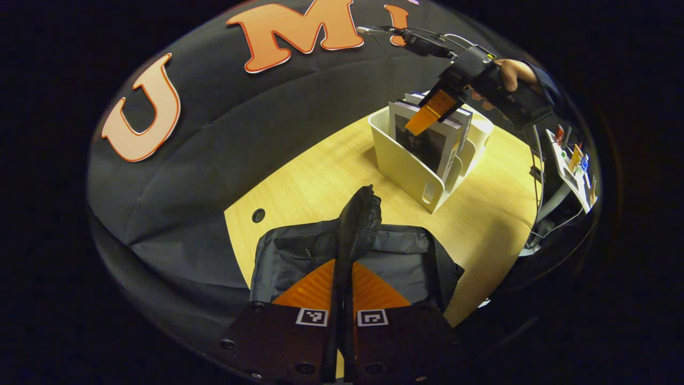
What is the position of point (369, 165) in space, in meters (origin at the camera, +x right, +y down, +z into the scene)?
(0.084, -0.105, 0.493)

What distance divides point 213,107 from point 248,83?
3.91 inches

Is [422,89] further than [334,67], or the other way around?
[422,89]

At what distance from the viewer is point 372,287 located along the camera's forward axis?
0.318 ft

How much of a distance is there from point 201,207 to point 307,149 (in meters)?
0.406

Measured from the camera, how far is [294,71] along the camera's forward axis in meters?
0.304

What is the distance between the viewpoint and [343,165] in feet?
1.682

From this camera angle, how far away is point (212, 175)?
1.172ft

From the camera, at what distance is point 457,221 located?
34.5 cm

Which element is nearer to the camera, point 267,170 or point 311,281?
point 311,281

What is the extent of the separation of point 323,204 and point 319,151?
0.225 metres

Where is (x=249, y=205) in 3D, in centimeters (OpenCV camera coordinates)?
(-29.7, 3.3, 49.7)

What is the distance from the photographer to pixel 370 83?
0.464 meters

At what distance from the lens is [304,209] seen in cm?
45.7

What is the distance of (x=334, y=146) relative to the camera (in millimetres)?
560

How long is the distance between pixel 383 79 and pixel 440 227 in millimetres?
592

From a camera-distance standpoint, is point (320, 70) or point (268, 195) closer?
point (320, 70)

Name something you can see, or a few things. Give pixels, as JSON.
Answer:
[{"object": "wooden table", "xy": [497, 214]}, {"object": "black schoolbag", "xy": [299, 251]}, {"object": "white bookshelf", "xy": [411, 168]}]
